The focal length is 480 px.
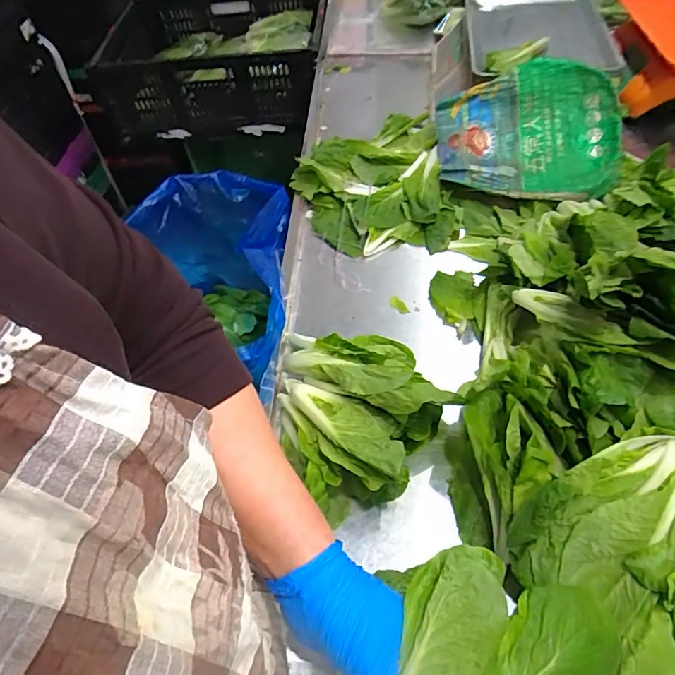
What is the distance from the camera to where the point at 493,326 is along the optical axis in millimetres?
619

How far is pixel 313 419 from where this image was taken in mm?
526

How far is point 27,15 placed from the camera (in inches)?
53.71

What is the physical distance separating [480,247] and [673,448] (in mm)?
394

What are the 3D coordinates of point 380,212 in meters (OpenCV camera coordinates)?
(0.068, -0.199, 0.768)

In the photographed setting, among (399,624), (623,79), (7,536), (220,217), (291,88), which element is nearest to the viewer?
(7,536)

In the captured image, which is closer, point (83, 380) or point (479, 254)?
point (83, 380)

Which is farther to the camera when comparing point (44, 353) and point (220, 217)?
point (220, 217)

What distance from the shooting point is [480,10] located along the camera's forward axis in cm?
100.0

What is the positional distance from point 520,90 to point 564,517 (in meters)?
0.676

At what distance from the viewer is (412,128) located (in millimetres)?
923

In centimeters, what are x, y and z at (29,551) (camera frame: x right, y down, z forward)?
(-9.0, 6.2, 14.1)

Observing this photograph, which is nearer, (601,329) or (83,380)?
(83,380)

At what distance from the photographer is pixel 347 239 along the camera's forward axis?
0.760 m

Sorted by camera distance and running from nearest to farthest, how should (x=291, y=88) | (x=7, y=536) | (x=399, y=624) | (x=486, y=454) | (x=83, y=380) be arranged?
(x=7, y=536) → (x=83, y=380) → (x=399, y=624) → (x=486, y=454) → (x=291, y=88)

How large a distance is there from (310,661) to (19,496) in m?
0.396

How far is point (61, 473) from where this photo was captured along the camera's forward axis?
6.06 inches

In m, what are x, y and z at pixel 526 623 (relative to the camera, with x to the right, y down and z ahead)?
(0.125, 0.189, 0.320)

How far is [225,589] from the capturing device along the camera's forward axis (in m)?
0.214

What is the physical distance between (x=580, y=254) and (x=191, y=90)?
1146 mm

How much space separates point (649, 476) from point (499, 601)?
7.86 inches

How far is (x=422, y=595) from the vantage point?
12.80 inches

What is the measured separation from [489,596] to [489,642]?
0.087 feet
